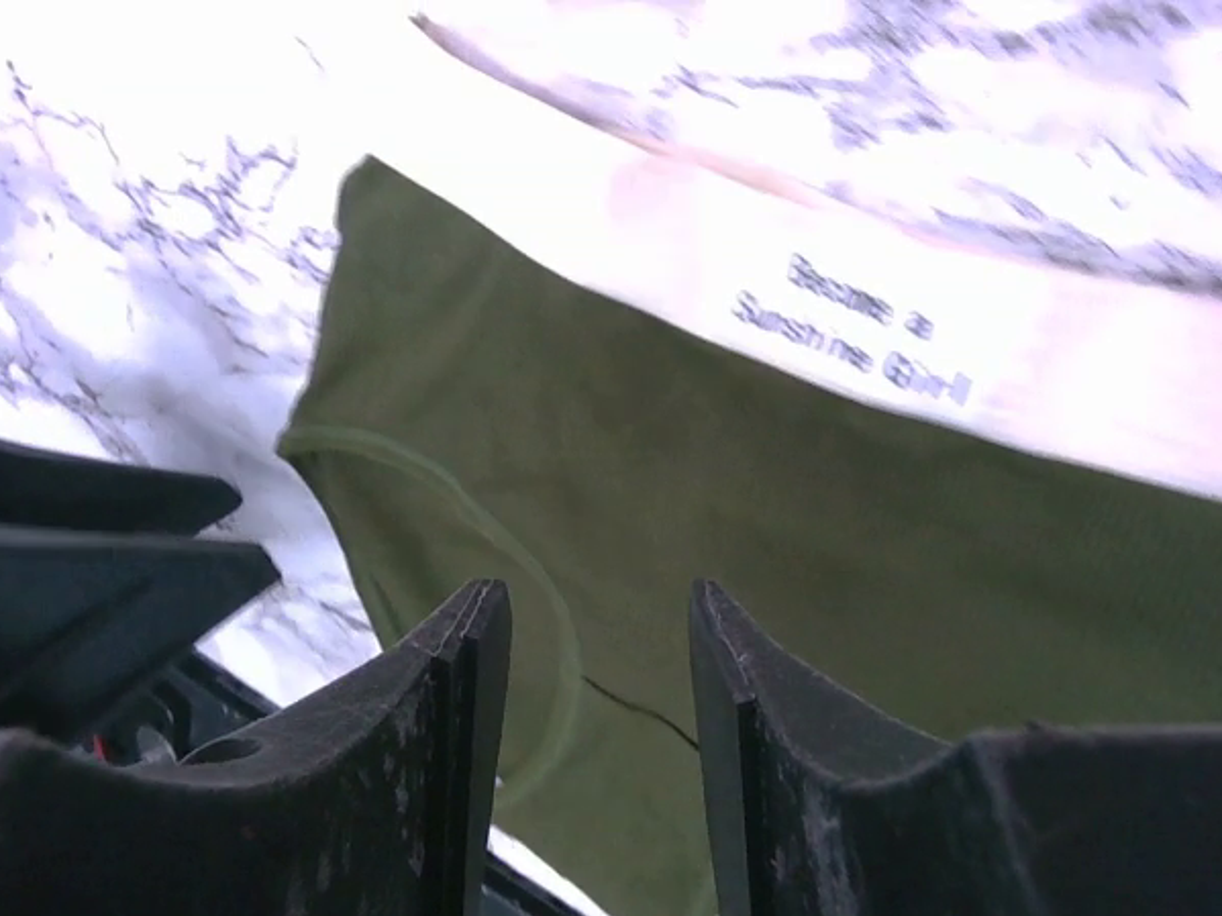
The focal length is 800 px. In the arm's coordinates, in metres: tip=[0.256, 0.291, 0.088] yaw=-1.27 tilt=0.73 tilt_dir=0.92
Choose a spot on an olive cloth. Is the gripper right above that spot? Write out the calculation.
Olive cloth: pixel (504, 423)
Spot straight below the gripper: (732, 501)
Gap right in the image ≈ -0.073 m
Gap up in the image ≈ 0.014 m
Image right, in the arm's axes = (cos(yaw), sin(yaw)) = (cos(-1.27), sin(-1.27)) = (0.296, -0.955)
Image up, in the arm's axes = (-sin(yaw), cos(yaw)) = (0.955, 0.296)
Move = gap right · image right + gap up · image up = -0.073 · (0.296, -0.955) + 0.014 · (0.955, 0.296) = (-0.008, 0.074) m
New position = tip + move = (0.256, 0.291) + (-0.008, 0.074) = (0.248, 0.365) m
Distance to move = √((-0.008)² + 0.074²) = 0.074 m
Lined up (within 0.02 m)? 0.074 ≥ 0.02, so no
